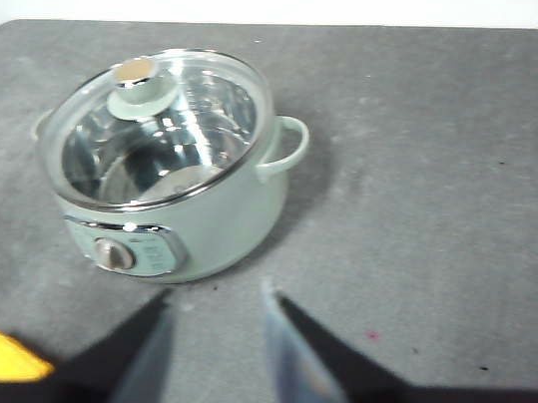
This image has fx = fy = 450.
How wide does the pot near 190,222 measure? About 24.4 cm across.
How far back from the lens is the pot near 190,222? Looks like 38.9 cm.
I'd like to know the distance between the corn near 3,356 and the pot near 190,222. Approximately 22.6 cm.
